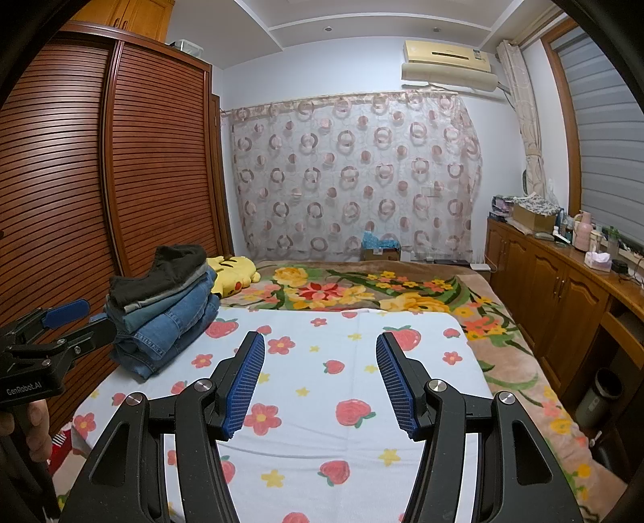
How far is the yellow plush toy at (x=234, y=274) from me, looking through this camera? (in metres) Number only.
1.14
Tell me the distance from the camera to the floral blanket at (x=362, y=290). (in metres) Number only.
1.21
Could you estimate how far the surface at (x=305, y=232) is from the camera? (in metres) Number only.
2.26
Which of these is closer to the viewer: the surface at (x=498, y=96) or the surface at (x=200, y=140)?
surface at (x=200, y=140)
